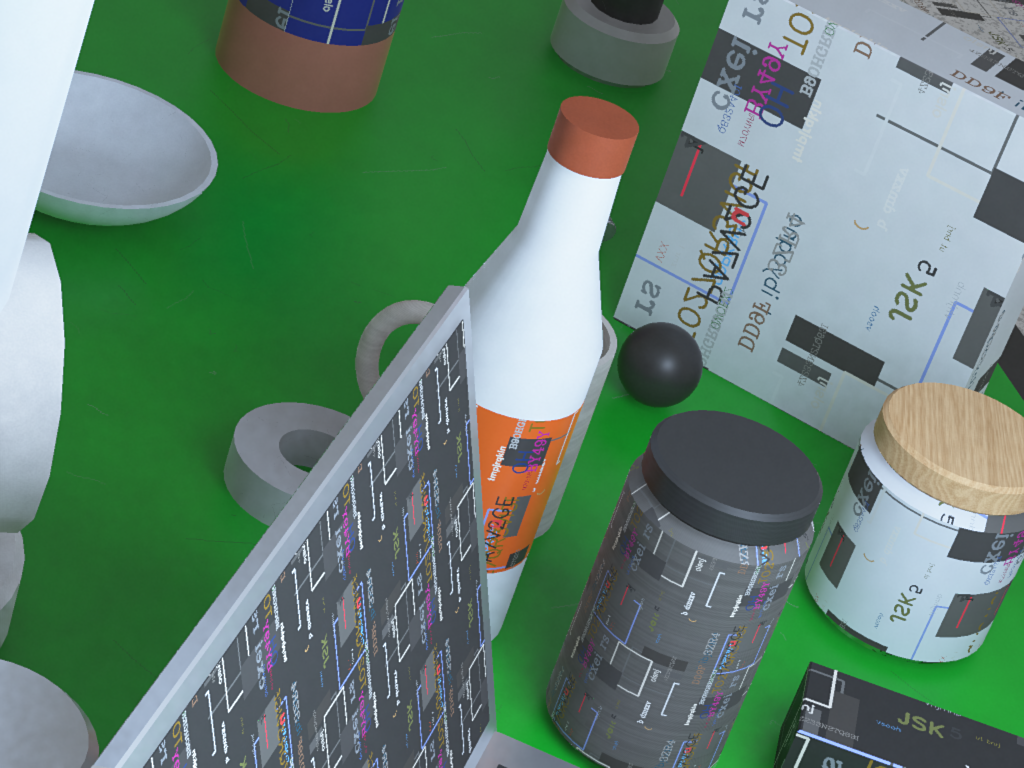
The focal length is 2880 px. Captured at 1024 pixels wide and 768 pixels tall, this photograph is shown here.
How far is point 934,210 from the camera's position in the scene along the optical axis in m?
1.298

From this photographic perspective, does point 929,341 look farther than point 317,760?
Yes

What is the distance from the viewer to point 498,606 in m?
1.147

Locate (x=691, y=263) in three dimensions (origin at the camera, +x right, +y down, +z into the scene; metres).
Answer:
(0.085, -0.057, 1.368)

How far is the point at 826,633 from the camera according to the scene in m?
1.233

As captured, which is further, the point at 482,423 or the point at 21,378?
the point at 482,423

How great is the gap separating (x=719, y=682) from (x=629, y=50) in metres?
0.593

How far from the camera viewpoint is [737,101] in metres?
1.325

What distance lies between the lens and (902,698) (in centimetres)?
114.5

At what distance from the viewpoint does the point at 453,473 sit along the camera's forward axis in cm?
101.4

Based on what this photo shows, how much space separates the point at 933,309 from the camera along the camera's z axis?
4.319ft

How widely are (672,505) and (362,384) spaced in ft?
0.716

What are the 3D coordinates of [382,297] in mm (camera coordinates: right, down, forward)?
(-61, -41, 1356)

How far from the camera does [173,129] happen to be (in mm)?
1387

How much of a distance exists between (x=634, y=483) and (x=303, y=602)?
0.223 m

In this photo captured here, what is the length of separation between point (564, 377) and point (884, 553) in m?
0.198

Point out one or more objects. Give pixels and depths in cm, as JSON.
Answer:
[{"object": "jar", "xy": [684, 593], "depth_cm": 105.9}, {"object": "bowl", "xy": [123, 156], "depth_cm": 138.4}]

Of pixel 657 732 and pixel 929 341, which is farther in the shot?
pixel 929 341
